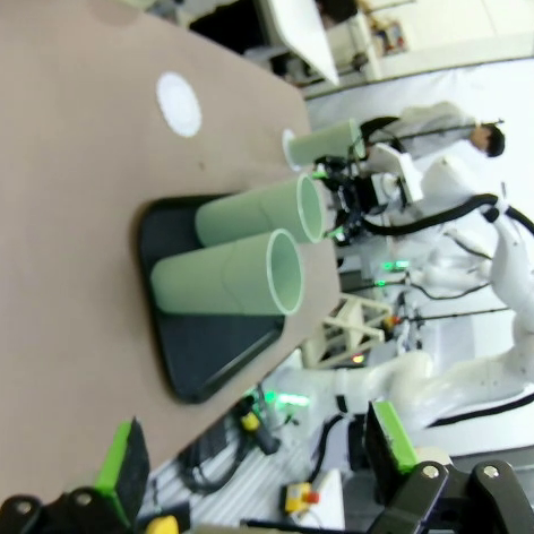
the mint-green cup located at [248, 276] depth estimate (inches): 15.5
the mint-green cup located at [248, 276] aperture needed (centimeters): 7.3
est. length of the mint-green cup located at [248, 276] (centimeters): 17.0
